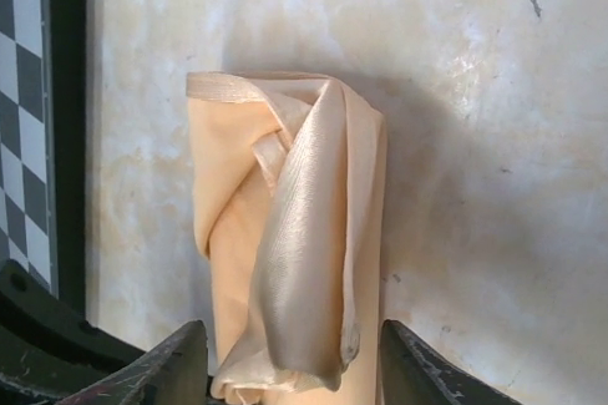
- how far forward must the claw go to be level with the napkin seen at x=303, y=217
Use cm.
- Roughly 2.0 centimeters
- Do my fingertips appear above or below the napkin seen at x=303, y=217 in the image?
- Below
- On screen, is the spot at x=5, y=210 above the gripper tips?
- Yes
